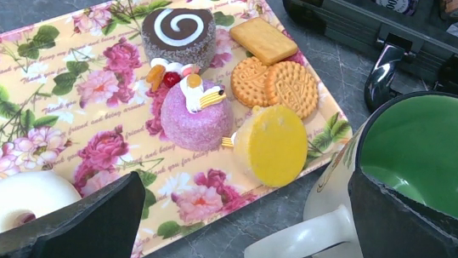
Query: In a photo editor, should I drag the white donut located at [35, 192] right or left to bring it horizontally closer to the yellow biscuit located at [290, 87]?
Result: right
Query: A scanner reads this picture one horizontal line at a time, beginning with the bottom line. Which of the swirl cake located at [178, 29] or the yellow biscuit located at [290, 87] does it reach first?
Result: the yellow biscuit
Query: Scanning the photo from left to right, which object comes up first: the green-lined mug located at [435, 146] or the swirl cake located at [178, 29]?
Result: the swirl cake
Query: Were the photo printed and hung upside down on a wall, which of the swirl cake located at [178, 29] or the white donut located at [35, 192] would be seen nearer the floor?
Result: the swirl cake
